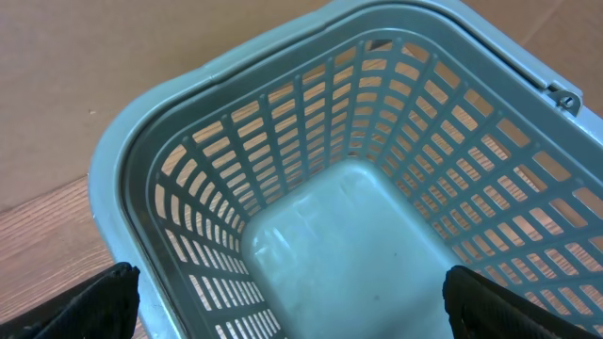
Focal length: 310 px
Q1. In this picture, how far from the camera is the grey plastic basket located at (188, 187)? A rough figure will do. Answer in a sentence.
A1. In camera coordinates, the grey plastic basket located at (188, 187) has a depth of 25 centimeters.

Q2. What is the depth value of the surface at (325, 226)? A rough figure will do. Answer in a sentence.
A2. Along the camera's viewing axis, the surface at (325, 226) is 41 centimeters out.

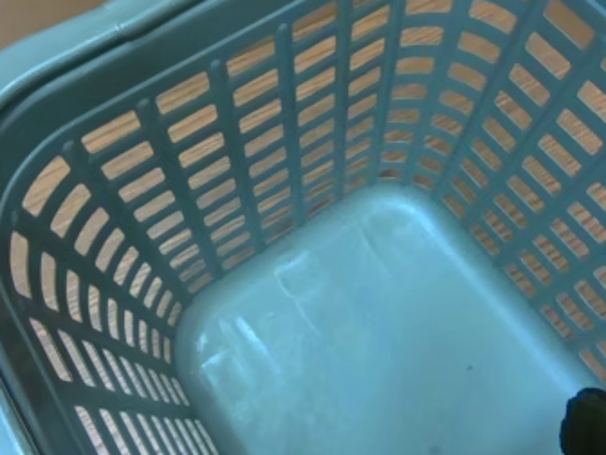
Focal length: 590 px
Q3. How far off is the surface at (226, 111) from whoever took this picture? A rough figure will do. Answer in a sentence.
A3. Relative to the camera, the surface at (226, 111) sits at a depth of 28 centimeters.

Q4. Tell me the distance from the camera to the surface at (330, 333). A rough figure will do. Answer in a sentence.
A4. In camera coordinates, the surface at (330, 333) has a depth of 42 centimeters.

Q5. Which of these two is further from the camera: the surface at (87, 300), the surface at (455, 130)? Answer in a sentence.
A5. Measured from the camera, the farther of the surface at (87, 300) and the surface at (455, 130) is the surface at (455, 130).

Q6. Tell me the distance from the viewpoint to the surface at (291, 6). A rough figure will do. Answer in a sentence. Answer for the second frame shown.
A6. In camera coordinates, the surface at (291, 6) has a depth of 25 centimeters.

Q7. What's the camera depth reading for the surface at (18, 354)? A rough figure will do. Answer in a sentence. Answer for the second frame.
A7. The surface at (18, 354) has a depth from the camera of 18 centimeters.

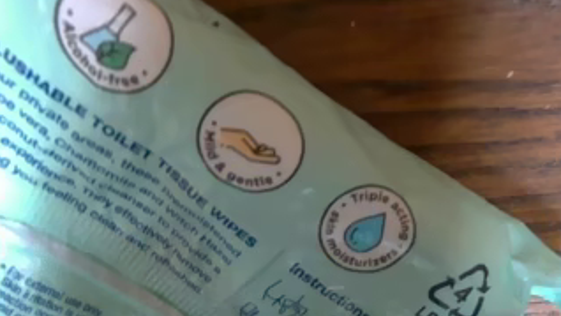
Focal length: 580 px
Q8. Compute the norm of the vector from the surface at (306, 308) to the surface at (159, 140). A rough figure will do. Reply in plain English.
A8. Straight-line distance, the surface at (306, 308) to the surface at (159, 140): 3 centimeters.

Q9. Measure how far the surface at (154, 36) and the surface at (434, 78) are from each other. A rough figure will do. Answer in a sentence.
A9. The distance separating the surface at (154, 36) and the surface at (434, 78) is roughly 4 centimeters.

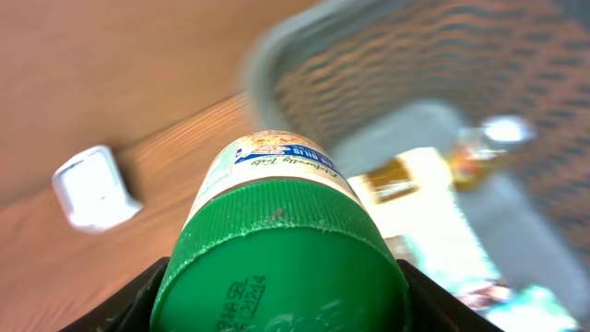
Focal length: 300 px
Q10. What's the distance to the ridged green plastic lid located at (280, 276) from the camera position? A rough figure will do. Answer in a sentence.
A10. From the lens, the ridged green plastic lid located at (280, 276) is about 6 centimeters away.

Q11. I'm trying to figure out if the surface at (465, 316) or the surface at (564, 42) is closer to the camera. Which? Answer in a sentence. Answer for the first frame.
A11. Out of the surface at (465, 316) and the surface at (564, 42), closest to the camera is the surface at (465, 316).

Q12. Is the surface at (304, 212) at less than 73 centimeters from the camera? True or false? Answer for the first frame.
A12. True

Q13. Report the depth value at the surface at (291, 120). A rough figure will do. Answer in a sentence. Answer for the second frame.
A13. In camera coordinates, the surface at (291, 120) has a depth of 32 centimeters.

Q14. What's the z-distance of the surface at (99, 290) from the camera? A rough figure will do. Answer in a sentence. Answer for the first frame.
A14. The camera is separated from the surface at (99, 290) by 8 centimeters.

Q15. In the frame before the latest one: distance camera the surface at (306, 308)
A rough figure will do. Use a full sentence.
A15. The camera's distance to the surface at (306, 308) comes out to 8 centimeters.

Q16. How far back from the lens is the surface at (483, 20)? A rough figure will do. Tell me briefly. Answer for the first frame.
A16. The surface at (483, 20) sits 20 centimeters from the camera.

